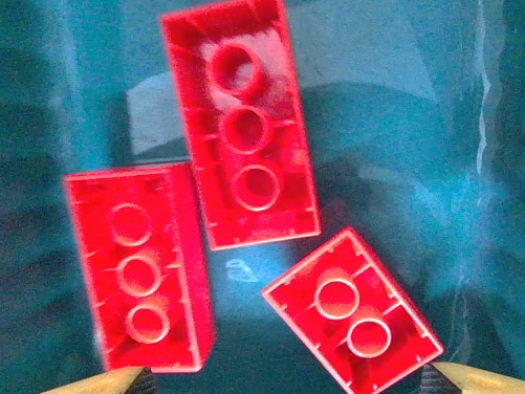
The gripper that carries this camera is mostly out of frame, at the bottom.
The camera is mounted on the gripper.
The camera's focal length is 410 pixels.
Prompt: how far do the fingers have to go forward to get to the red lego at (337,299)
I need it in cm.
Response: About 3.6cm.

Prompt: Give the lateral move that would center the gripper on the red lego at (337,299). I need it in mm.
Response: Right: 16mm.

